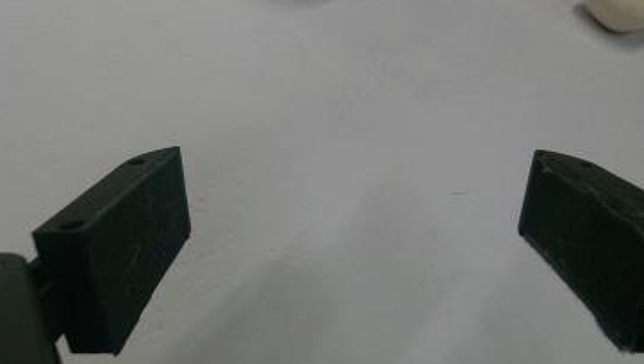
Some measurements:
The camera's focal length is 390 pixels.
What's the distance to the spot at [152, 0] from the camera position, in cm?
23 cm
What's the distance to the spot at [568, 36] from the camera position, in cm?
25 cm
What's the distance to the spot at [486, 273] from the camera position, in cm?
15 cm
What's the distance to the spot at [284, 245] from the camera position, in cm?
15 cm
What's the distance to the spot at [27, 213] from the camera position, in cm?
14 cm
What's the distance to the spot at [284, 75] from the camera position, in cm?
20 cm
